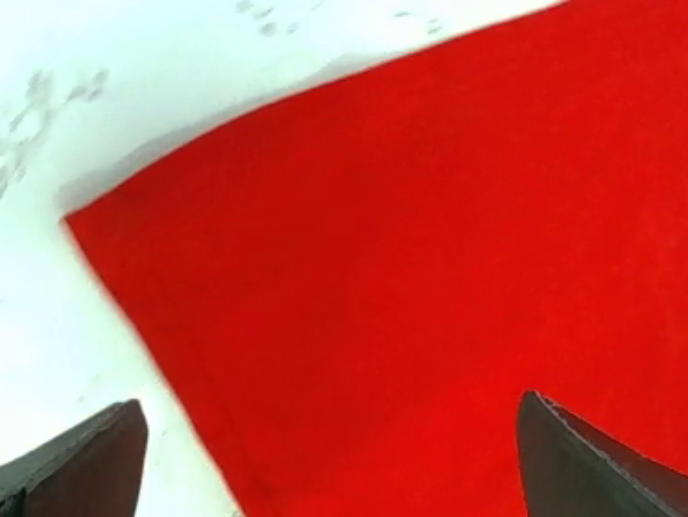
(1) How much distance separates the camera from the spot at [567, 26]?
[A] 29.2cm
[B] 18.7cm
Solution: A
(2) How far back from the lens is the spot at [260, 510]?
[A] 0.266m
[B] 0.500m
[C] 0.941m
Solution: A
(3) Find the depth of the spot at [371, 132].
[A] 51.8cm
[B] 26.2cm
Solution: B
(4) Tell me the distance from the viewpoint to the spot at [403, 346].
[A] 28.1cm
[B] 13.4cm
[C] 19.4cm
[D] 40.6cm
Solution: A
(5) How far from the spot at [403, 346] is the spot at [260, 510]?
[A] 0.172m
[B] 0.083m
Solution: B
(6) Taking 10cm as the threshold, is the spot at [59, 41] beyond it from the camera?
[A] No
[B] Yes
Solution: B
